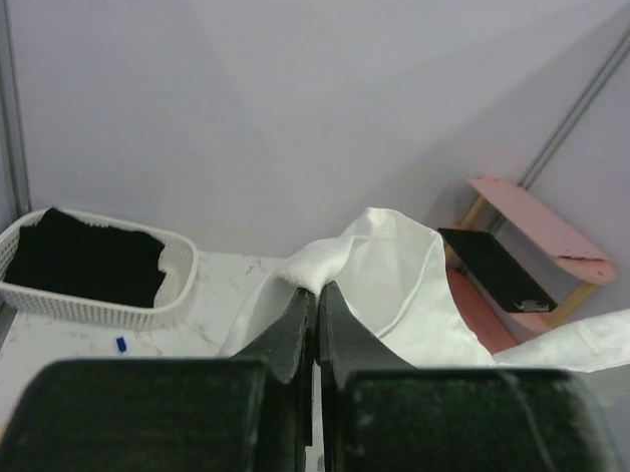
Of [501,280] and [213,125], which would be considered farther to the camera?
[501,280]

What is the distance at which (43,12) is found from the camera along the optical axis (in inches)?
24.62

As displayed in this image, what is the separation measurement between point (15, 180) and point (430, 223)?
99.3 centimetres

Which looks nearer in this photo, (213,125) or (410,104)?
(213,125)

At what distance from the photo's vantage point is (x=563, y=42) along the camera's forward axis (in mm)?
853

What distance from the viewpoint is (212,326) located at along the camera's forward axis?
842 millimetres

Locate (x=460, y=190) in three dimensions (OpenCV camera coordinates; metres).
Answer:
(0.404, -0.125, 1.079)

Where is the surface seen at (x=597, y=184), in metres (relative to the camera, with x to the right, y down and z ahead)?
(0.671, -0.122, 0.912)

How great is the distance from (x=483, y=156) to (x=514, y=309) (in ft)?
1.305

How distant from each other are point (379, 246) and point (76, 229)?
32.65 inches

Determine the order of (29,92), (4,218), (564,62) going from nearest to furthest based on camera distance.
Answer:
1. (29,92)
2. (4,218)
3. (564,62)

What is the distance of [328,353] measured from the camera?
79 millimetres

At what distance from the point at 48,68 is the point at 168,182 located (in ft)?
0.946

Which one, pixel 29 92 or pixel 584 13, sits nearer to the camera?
pixel 29 92

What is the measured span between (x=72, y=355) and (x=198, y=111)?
1.660 feet

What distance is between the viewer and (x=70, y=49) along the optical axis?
66.4 centimetres

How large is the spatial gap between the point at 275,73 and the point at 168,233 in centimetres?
42.1

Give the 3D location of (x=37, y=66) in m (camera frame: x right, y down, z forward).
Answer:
(-0.470, -0.287, 0.669)

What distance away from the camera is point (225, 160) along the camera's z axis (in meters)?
0.864

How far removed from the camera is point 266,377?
0.038 metres

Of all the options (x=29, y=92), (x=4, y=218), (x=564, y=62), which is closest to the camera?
(x=29, y=92)

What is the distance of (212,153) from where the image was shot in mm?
846

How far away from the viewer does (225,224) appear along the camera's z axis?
0.975 meters
